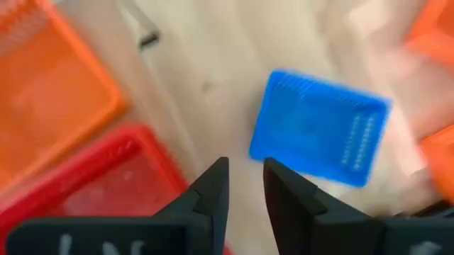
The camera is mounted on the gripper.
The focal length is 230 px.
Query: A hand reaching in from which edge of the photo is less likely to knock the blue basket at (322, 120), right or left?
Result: left
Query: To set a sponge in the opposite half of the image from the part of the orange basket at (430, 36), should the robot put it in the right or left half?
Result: left
